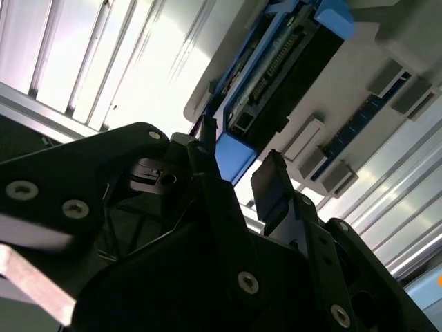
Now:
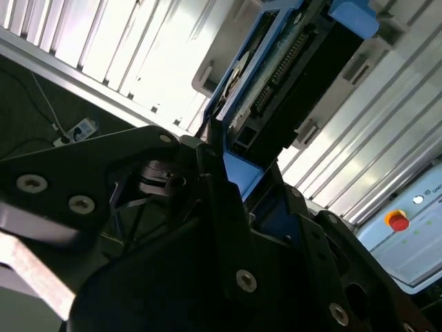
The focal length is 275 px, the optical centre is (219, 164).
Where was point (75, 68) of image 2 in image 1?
[27, 94]
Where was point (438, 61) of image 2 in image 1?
out of view
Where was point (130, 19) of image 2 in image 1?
[97, 27]
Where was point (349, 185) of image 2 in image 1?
[389, 234]
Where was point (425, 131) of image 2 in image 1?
out of view
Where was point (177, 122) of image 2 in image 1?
hidden
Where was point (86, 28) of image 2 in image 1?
[37, 41]
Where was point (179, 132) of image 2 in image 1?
hidden
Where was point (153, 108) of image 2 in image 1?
hidden
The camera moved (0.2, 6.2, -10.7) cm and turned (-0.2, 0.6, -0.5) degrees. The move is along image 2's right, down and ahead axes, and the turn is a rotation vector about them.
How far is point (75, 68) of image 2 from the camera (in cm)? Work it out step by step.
Match in image 1: (27, 94)
Lens distortion: small
Without the rotation = (27, 94) rotated by (0.2, -0.6, 0.5) degrees = (23, 91)
Shift in x = 23 - 75 = -52 px
Pixels from centre = 23 - 219 = -196 px
Depth = (focal length · move right - pixels from centre · move ahead) / shift = (275 · 0.2 - (-196) · (-10.7)) / (-52) = (55 - 2097.2) / (-52) = -2042.2 / (-52) = 39.3 cm
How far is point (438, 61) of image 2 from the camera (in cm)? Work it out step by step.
Match in image 1: out of view, so can't triangulate
Depth ≈ 38.9 cm
